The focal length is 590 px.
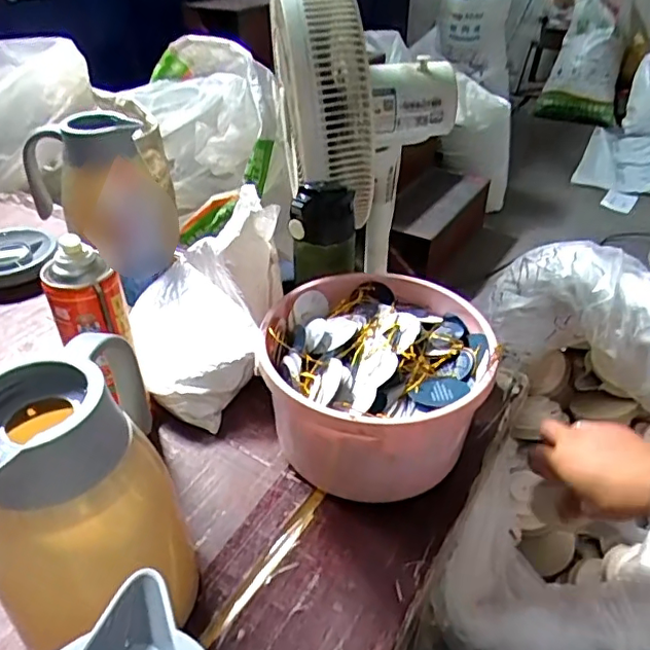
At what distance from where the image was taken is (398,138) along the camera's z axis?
89.0 cm

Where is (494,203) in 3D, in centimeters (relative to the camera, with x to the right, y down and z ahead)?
(68.2, -49.1, 238.0)

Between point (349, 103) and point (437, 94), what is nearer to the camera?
point (349, 103)

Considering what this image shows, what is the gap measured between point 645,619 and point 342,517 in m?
0.295

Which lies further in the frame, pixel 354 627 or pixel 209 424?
pixel 209 424

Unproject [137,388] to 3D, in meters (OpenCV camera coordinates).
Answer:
(-0.155, 0.052, 0.489)

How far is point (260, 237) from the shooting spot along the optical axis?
587 millimetres

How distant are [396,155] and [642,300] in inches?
16.90

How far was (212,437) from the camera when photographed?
2.103 feet

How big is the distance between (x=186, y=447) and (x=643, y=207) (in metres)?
2.548

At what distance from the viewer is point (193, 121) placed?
1693mm

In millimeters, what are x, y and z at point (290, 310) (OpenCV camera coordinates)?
(-36, -16, 618)

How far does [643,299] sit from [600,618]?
1.173ft

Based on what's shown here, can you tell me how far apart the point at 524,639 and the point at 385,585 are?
6.10 inches

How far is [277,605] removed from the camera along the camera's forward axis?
493 millimetres

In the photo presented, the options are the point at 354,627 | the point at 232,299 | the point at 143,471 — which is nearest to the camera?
the point at 143,471

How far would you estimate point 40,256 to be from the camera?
2.977 ft

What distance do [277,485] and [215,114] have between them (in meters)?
1.333

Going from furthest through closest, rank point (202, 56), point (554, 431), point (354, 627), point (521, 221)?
1. point (521, 221)
2. point (202, 56)
3. point (554, 431)
4. point (354, 627)

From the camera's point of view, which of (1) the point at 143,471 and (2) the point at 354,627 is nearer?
(1) the point at 143,471

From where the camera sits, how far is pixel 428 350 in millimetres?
580

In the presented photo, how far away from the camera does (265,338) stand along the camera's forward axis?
0.555m

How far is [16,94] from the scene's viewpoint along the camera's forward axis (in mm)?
1222
